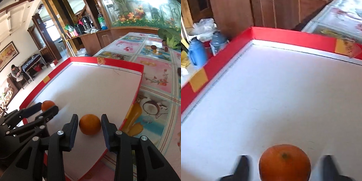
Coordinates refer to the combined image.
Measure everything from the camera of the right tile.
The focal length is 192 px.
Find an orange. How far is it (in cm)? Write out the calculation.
Position in the image: (284, 169)
Opposite edges: (258, 170), (311, 170)
Apparent size = 311 - 258 = 53 px
Actual size ~ 3.3 cm
Depth = focal length * actual size / apparent size = 192 * 3.3 / 53 = 12.0 cm
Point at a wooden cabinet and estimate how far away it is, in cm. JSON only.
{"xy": [275, 1], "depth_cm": 129.1}
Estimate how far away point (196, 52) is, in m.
1.407
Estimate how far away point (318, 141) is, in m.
0.155
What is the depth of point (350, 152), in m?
0.147
